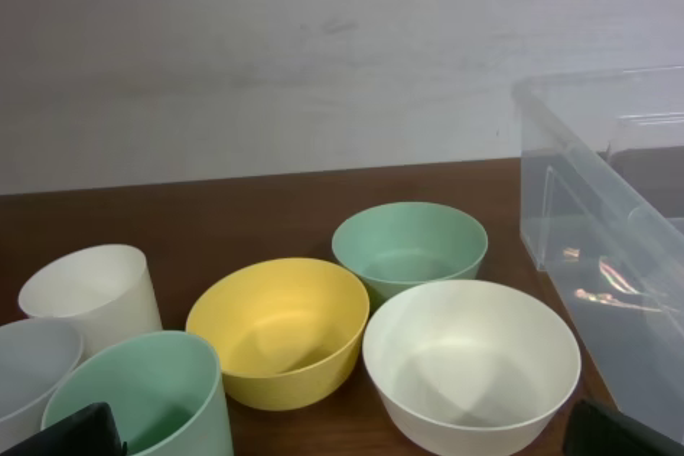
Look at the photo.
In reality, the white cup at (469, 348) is 117 mm wide.
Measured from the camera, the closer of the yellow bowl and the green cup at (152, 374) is the green cup.
